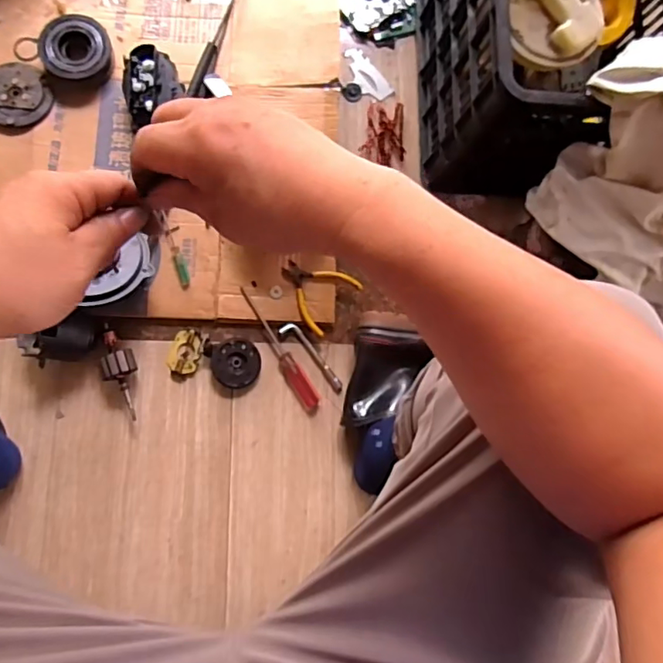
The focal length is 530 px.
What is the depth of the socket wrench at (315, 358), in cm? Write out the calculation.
Edges: (281, 325), (342, 386)
Real size parallel to the image plane ≈ 12.3 cm
Size in the image = √((342 − 281)² + (386 − 325)²) = 86 px
Depth = focal length × real size ÷ size in the image = 530 × 12.3 ÷ 86 = 75.8 cm
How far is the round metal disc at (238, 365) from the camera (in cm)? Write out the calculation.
Edges: (234, 337), (234, 393)
Real size parallel to the image plane ≈ 7.9 cm
Size in the image = 393 − 337 = 56 px
Depth = focal length × real size ÷ size in the image = 530 × 7.9 ÷ 56 = 74.8 cm
